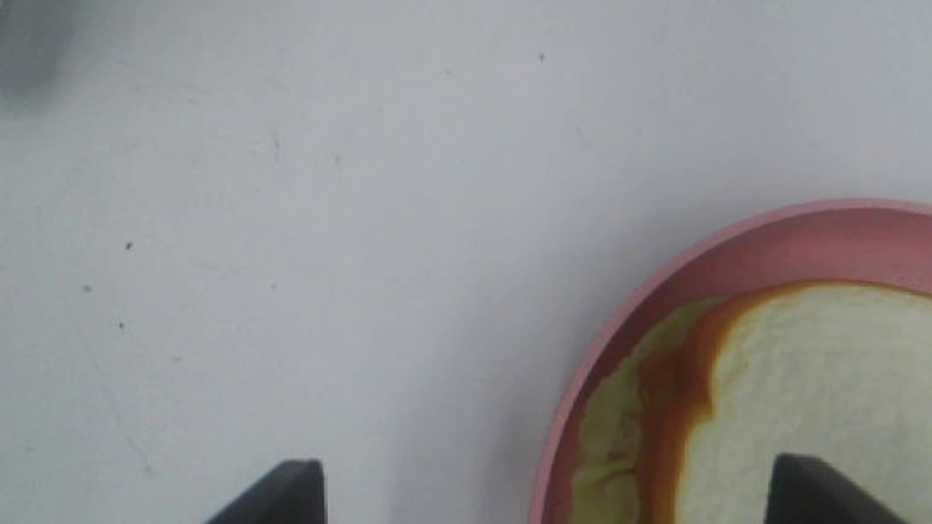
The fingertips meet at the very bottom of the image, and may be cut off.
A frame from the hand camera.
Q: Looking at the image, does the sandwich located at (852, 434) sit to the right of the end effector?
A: Yes.
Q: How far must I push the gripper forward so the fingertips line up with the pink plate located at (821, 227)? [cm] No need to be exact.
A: 15 centimeters.
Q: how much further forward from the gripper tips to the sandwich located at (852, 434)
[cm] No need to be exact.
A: 9 centimeters.
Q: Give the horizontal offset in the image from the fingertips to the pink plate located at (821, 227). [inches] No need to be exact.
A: Right 3 inches.
